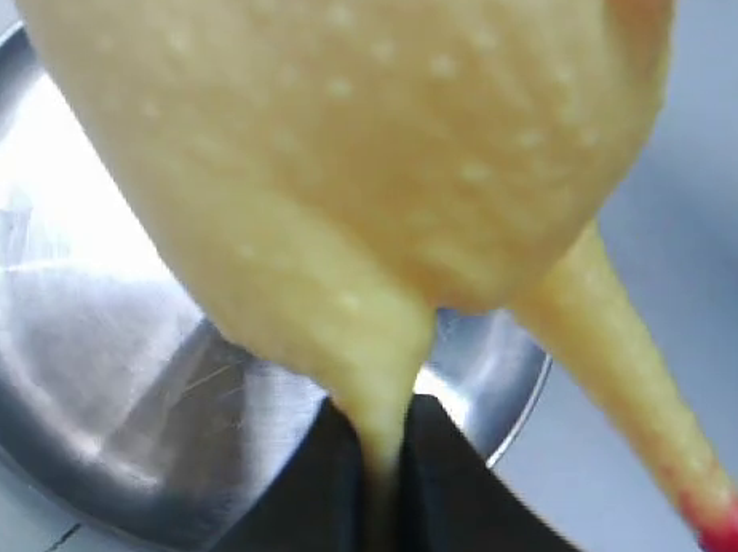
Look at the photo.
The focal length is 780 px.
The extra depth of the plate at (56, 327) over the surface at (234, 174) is 19.9 cm.
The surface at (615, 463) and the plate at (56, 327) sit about 24.0 cm from each other.
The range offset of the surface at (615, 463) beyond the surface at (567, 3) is 27.0 cm.
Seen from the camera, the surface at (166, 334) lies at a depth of 30.3 cm.
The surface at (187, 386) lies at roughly 30.0 cm from the camera.
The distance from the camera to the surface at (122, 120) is 9.4 cm.
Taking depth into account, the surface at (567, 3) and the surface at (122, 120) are 5.2 cm apart.
